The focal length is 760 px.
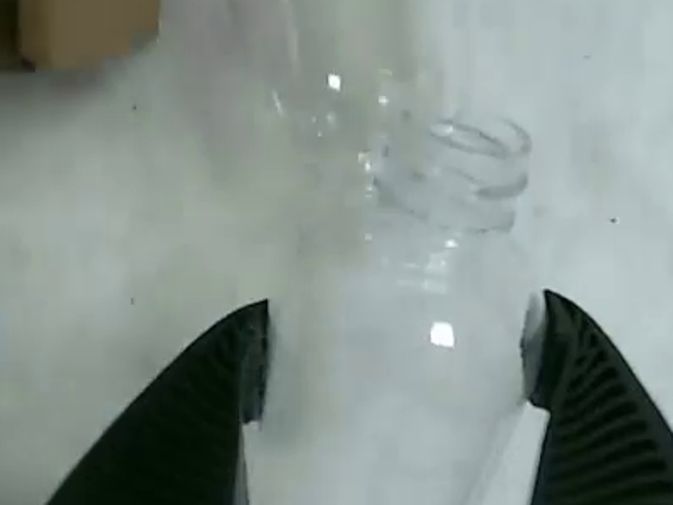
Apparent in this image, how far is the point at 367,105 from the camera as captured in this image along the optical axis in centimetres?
16.8

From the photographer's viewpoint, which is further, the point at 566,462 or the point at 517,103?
the point at 517,103

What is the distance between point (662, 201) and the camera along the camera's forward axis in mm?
168

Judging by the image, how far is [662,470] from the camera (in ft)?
0.301

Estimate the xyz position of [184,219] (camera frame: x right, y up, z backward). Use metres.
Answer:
(-0.035, 0.008, -0.182)

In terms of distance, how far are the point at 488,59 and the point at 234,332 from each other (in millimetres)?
83

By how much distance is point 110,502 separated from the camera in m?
0.090

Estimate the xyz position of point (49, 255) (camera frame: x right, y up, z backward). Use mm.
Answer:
(-67, -1, -188)

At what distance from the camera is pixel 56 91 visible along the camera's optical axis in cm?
17.6

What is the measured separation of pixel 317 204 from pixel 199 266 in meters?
0.032

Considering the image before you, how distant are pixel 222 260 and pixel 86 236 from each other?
1.26 inches

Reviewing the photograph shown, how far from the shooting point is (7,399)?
0.201 meters

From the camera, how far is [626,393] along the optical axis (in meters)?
0.106

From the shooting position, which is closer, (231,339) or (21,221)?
(231,339)

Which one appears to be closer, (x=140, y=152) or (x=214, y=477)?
(x=214, y=477)

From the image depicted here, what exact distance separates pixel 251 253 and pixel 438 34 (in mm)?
66

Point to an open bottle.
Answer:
[441,244]

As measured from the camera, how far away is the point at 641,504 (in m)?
0.087
